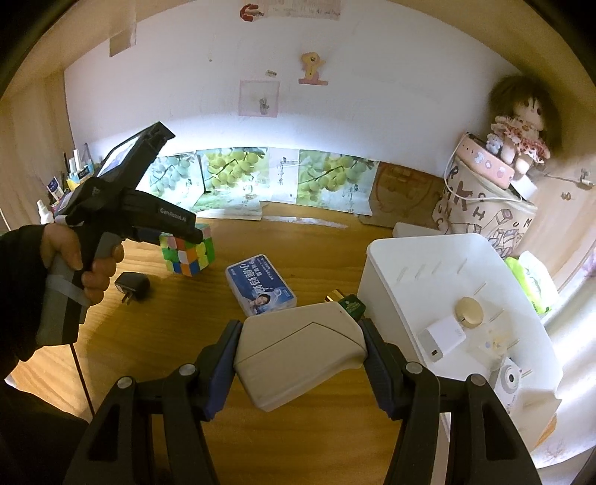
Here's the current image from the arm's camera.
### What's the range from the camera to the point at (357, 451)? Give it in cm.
17.3

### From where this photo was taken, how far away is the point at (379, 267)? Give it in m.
0.229

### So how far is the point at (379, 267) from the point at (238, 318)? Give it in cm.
17.7

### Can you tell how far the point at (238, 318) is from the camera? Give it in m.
0.274

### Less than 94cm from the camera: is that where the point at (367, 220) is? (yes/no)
yes

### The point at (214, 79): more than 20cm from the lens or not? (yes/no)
yes

